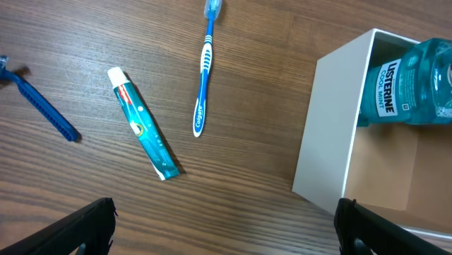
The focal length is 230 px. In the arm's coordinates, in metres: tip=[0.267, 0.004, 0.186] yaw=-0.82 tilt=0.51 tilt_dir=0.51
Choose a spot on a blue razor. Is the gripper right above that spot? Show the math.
Blue razor: pixel (27, 91)
Going straight down, the gripper lands at: (204, 161)
Offset right in the image ≈ -0.202 m
Offset up in the image ≈ 0.079 m
Image right, in the arm's axes = (cos(yaw), sin(yaw)) = (cos(-0.82), sin(-0.82)) = (0.682, -0.731)
Image up, in the arm's axes = (-sin(yaw), cos(yaw)) = (0.731, 0.682)
Move = offset right × image right + offset up × image up = -0.202 × (0.682, -0.731) + 0.079 × (0.731, 0.682) = (-0.080, 0.202) m
Goal = tip + move = (0.267, 0.004) + (-0.080, 0.202) = (0.187, 0.206) m
Distance to move = √((-0.080)² + 0.202²) = 0.217 m
Lined up (within 0.02 m)? 0.217 ≥ 0.02, so no
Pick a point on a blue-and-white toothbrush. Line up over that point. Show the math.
Blue-and-white toothbrush: pixel (206, 60)
Going straight down, the gripper lands at: (204, 161)
Offset right in the image ≈ 0.001 m
Offset up in the image ≈ 0.124 m
Image right, in the arm's axes = (cos(yaw), sin(yaw)) = (cos(-0.82), sin(-0.82)) = (0.682, -0.731)
Image up, in the arm's axes = (-sin(yaw), cos(yaw)) = (0.731, 0.682)
Move = offset right × image right + offset up × image up = 0.001 × (0.682, -0.731) + 0.124 × (0.731, 0.682) = (0.091, 0.084) m
Goal = tip + move = (0.267, 0.004) + (0.091, 0.084) = (0.358, 0.088) m
Distance to move = √(0.091² + 0.084²) = 0.124 m
Lined up before the move (within 0.02 m)? 0.124 ≥ 0.02, so no
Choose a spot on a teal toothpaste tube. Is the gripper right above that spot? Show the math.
Teal toothpaste tube: pixel (138, 117)
Going straight down, the gripper lands at: (204, 161)
Offset right in the image ≈ -0.076 m
Offset up in the image ≈ 0.052 m
Image right, in the arm's axes = (cos(yaw), sin(yaw)) = (cos(-0.82), sin(-0.82)) = (0.682, -0.731)
Image up, in the arm's axes = (-sin(yaw), cos(yaw)) = (0.731, 0.682)
Move = offset right × image right + offset up × image up = -0.076 × (0.682, -0.731) + 0.052 × (0.731, 0.682) = (-0.014, 0.091) m
Goal = tip + move = (0.267, 0.004) + (-0.014, 0.091) = (0.253, 0.095) m
Distance to move = √((-0.014)² + 0.091²) = 0.092 m
Lined up (within 0.02 m)? 0.092 ≥ 0.02, so no
